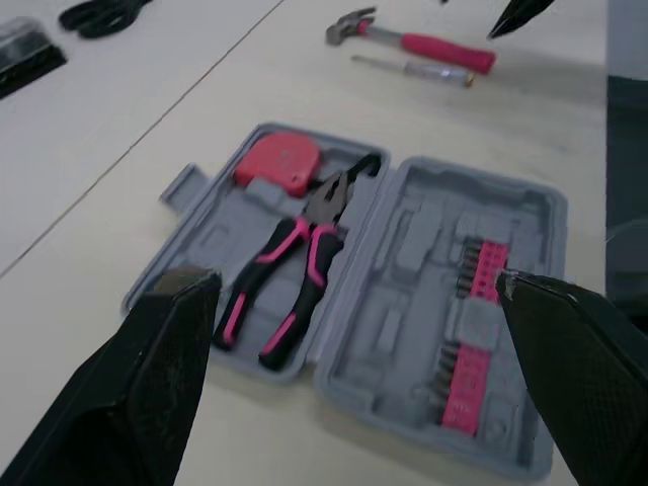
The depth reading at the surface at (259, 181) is 308 millimetres.
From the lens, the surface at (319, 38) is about 465 millimetres away.
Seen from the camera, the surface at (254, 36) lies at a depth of 476 millimetres.
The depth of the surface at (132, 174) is 338 millimetres.
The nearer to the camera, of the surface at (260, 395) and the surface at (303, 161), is the surface at (260, 395).
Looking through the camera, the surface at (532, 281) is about 88 millimetres away.
